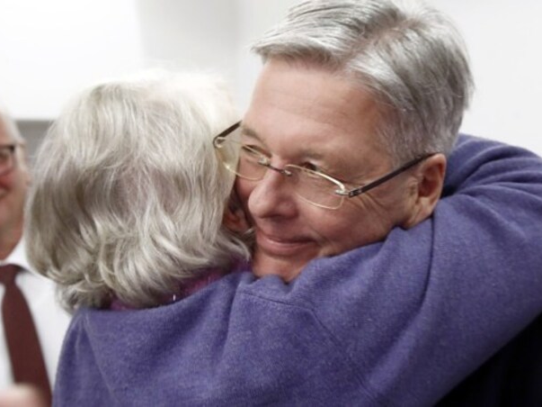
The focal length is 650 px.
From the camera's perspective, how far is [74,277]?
2.74 ft

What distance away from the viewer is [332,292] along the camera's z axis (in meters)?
0.65

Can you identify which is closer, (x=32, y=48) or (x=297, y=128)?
(x=297, y=128)

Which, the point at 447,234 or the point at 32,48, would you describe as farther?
the point at 32,48

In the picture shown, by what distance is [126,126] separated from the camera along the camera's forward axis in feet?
2.59

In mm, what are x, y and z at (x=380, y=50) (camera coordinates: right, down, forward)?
(116, -162, 691)

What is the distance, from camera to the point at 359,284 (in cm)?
65

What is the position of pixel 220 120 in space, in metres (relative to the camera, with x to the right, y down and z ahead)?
(-0.07, -0.11, 0.84)

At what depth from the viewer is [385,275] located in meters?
0.66

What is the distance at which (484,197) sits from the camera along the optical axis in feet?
2.45

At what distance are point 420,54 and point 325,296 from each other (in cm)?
28

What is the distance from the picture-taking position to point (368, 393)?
0.62 m

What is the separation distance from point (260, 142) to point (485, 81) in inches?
55.7

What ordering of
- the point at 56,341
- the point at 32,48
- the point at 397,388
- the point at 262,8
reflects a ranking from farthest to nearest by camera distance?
the point at 262,8
the point at 32,48
the point at 56,341
the point at 397,388

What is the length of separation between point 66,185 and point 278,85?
294 mm

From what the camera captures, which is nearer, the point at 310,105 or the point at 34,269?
the point at 310,105

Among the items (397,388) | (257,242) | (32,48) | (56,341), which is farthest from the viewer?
(32,48)

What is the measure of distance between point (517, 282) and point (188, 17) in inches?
76.4

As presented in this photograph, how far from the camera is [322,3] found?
28.6 inches

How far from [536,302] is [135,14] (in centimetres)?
166

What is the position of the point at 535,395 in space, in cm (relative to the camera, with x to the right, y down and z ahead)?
(30, 22, 75)

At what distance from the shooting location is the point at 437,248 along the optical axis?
677 millimetres

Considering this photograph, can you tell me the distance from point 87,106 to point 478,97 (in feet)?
4.82
